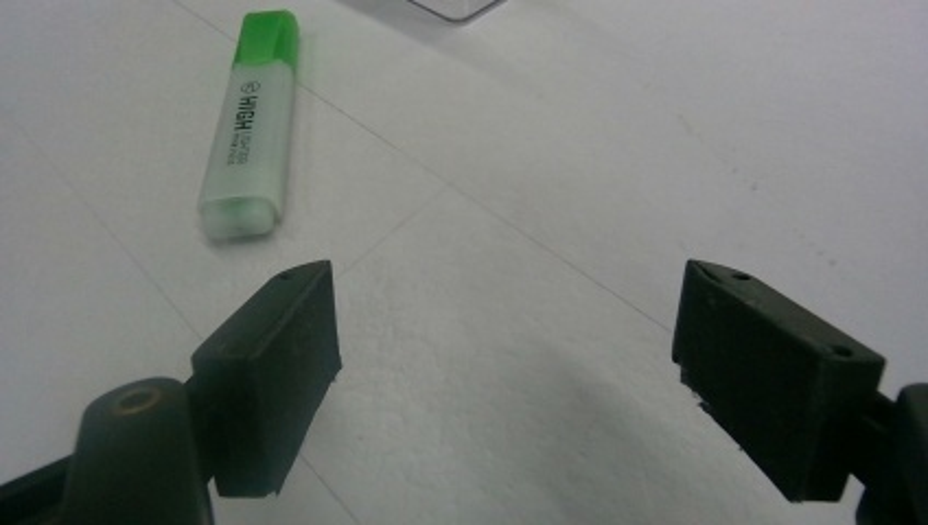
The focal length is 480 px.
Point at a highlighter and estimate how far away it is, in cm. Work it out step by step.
Pixel: (244, 191)
Endpoints: (220, 121), (289, 130)
Size in the image = √((289 − 220)² + (130 − 121)²) = 70 px
True size ≈ 2.4 cm
Depth = focal length × true size / size in the image = 480 × 2.4 / 70 = 16.5 cm
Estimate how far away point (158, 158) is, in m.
0.179
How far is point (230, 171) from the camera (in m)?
0.155
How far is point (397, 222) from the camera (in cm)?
16.2
